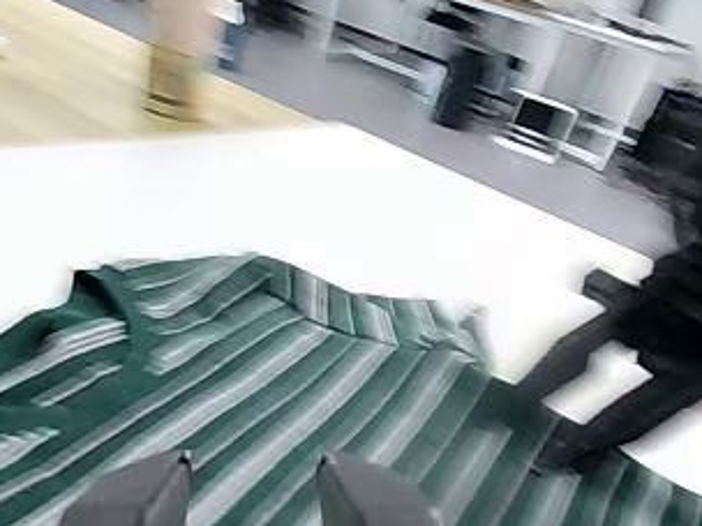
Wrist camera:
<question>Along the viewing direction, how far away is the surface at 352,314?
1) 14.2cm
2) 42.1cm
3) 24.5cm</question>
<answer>2)</answer>
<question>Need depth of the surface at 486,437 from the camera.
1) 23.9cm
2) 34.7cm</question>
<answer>2)</answer>
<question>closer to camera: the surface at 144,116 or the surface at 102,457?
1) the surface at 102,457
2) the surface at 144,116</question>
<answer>1)</answer>
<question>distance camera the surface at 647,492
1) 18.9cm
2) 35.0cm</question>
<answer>2)</answer>
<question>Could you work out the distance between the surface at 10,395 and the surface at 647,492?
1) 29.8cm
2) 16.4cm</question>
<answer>1)</answer>
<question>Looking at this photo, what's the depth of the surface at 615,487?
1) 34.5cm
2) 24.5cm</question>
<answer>1)</answer>
